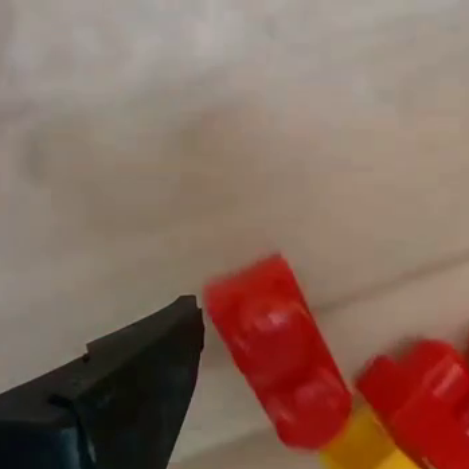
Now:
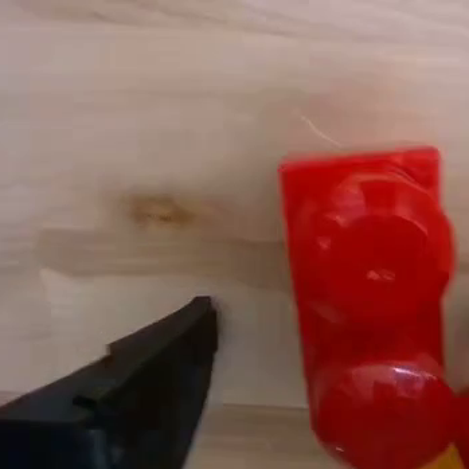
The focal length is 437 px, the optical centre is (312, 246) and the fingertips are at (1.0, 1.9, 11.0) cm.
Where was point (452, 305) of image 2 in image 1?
[330, 329]
